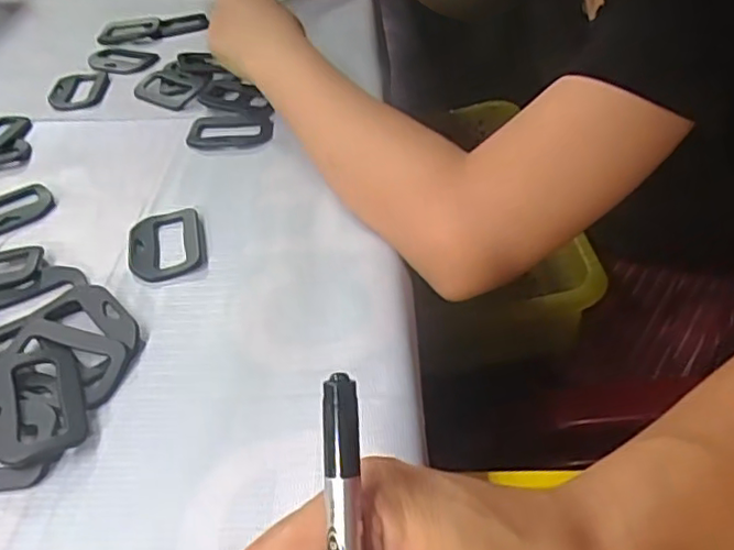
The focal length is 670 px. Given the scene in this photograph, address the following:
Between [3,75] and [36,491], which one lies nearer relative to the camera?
[36,491]

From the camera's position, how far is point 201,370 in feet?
1.087

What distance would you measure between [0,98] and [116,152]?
0.147m

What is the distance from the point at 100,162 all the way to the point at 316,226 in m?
0.188

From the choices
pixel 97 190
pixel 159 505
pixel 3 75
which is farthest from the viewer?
pixel 3 75

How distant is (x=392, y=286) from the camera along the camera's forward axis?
14.73 inches

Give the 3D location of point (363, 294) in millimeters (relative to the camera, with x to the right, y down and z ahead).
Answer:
(-2, 10, 367)

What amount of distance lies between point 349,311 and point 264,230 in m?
0.091

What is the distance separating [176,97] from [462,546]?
454 millimetres

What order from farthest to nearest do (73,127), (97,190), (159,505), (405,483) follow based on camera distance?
1. (73,127)
2. (97,190)
3. (159,505)
4. (405,483)

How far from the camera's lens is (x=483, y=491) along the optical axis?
0.676ft

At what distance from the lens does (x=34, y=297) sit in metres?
0.374

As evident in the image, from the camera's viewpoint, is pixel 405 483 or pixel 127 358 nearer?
pixel 405 483

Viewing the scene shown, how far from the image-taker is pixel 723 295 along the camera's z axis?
0.601 m

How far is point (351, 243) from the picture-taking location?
1.297 feet

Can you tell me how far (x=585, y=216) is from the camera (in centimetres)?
37.7

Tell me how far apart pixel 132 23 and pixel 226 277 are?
0.392 metres

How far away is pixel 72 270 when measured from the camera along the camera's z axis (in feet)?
1.262

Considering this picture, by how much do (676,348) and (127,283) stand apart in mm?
479

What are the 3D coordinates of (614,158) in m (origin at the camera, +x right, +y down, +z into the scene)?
(0.135, -0.064, 0.367)

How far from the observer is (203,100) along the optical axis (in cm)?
52.3

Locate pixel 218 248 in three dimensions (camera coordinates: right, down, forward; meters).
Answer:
(-0.089, -0.016, 0.399)

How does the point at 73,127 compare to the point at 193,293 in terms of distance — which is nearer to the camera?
the point at 193,293
